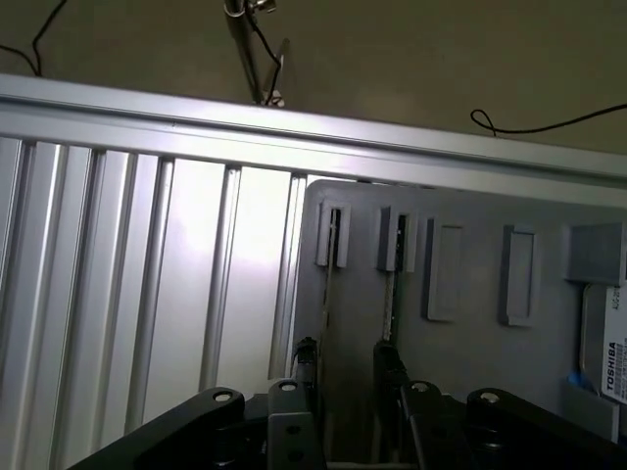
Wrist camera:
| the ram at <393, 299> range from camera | 21.6 cm |
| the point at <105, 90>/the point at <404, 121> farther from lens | the point at <404, 121> |
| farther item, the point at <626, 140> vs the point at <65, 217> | the point at <626, 140> |
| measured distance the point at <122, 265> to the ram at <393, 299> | 15.7 cm |
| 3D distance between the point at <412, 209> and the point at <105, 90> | 19.3 cm |
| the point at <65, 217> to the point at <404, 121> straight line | 104.8 cm |
